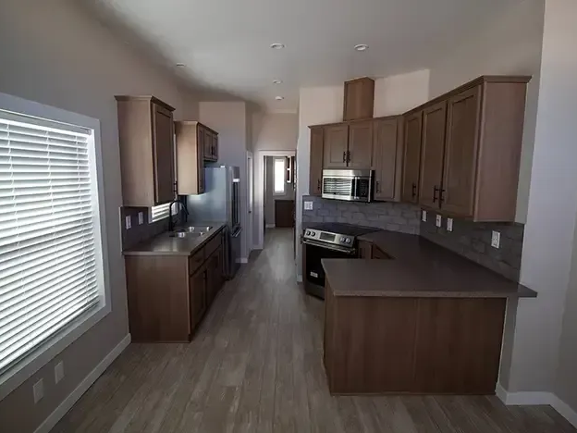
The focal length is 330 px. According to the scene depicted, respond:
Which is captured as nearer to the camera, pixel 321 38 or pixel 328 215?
pixel 321 38

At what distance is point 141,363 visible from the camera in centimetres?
288

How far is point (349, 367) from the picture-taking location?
242 cm

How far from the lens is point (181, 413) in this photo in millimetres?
2277

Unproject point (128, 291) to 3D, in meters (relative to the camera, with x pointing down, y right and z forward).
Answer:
(0.71, -1.52, 3.15)

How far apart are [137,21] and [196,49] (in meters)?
0.67

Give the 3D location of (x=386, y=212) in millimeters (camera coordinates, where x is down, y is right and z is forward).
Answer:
(-53, 1268, 4289)

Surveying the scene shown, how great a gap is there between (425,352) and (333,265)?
904 millimetres

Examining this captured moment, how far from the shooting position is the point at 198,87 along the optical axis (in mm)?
4696

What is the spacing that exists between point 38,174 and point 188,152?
7.17 ft

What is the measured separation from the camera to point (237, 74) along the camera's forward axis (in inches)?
160

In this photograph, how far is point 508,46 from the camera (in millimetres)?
2398

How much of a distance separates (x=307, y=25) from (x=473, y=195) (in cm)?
180

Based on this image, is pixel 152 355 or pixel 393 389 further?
pixel 152 355

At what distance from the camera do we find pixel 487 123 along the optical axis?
218 centimetres

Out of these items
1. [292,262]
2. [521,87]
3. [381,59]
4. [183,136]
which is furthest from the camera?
[292,262]

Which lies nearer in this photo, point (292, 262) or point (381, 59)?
point (381, 59)

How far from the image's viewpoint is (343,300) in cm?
234

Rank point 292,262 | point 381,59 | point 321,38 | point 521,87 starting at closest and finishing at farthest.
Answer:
1. point 521,87
2. point 321,38
3. point 381,59
4. point 292,262

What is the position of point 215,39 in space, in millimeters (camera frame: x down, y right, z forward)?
(-1565, -641, 2948)

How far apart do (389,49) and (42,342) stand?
3.61 meters

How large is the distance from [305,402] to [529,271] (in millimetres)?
1781

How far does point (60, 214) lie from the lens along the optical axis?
2278mm
